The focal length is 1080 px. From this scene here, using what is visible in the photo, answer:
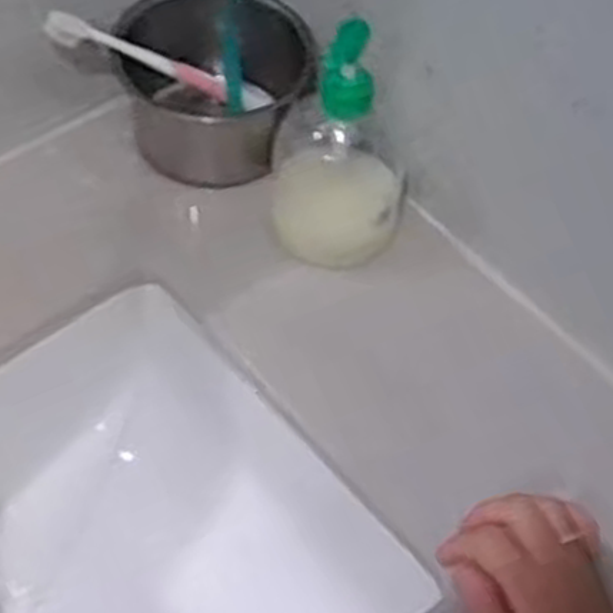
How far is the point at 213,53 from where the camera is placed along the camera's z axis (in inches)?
31.34

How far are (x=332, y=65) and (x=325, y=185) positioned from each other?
90mm

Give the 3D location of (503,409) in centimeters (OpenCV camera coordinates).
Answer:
(12.7, 6.6, 69.3)

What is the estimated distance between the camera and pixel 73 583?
78.4 centimetres

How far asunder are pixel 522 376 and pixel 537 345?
0.084ft

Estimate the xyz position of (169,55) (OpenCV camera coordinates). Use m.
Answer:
(-0.098, -0.180, 0.789)

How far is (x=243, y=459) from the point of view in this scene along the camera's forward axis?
779mm

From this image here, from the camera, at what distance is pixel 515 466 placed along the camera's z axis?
0.681m

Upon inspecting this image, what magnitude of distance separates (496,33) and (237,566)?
15.42 inches

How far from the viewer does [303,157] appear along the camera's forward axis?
711mm

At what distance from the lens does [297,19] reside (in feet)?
2.554

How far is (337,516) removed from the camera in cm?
72.4

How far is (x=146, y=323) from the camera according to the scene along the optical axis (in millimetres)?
788

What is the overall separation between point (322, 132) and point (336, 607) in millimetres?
309

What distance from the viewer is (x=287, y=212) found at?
28.41 inches

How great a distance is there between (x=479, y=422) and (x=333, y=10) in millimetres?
294

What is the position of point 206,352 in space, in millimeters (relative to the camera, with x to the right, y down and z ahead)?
(-72, 33, 781)
